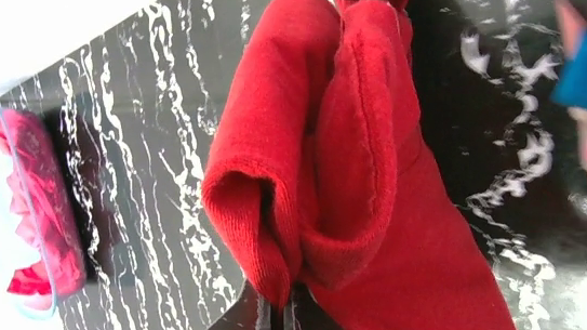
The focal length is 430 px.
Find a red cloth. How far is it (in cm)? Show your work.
Pixel: (54, 225)
Edges: (21, 112), (50, 306)
Size in pixels = sqrt((50 - 21)**2 + (306 - 112)**2) = 196 px
Physical size ~ 31.8 cm
Distance from the camera = focal length * physical size / size in pixels = 430 * 31.8 / 196 = 69.8 cm
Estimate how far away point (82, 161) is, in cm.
63.1
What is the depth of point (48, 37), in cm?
50.4
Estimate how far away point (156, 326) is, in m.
0.61
